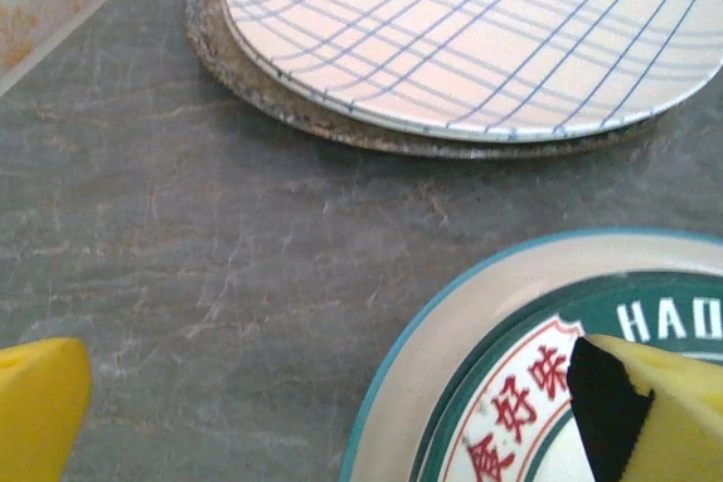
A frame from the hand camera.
The horizontal offset in the image from the tool tip to the dark speckled plate at pixel <212, 40> is 0.055 meters left.
Along its own axes, the gripper should go toward the green-rimmed plate at pixel <505, 425> by 0.047 meters right and 0.038 meters down.
In image space, the end effector points at the dark speckled plate at pixel <212, 40> after moving up.
